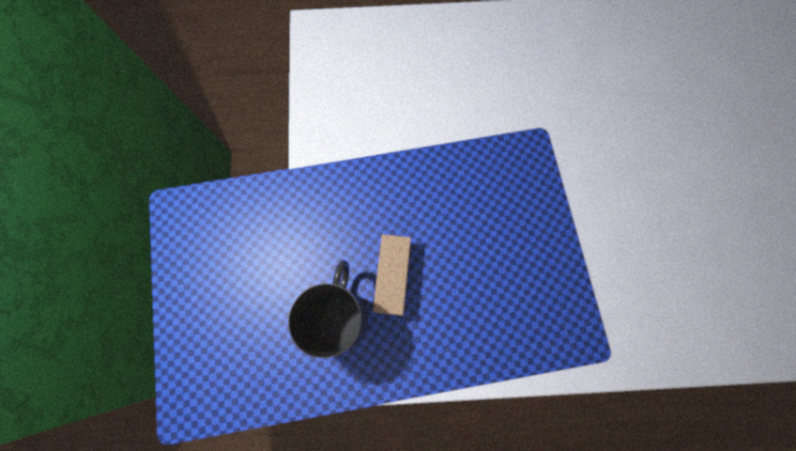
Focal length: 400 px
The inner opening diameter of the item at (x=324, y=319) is 0.086 m.
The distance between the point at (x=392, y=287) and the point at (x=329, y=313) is 0.109 m.
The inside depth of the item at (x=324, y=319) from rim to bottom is 0.114 m.
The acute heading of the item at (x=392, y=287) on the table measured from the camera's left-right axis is 84 deg.
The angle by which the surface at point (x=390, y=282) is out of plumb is 90 deg.
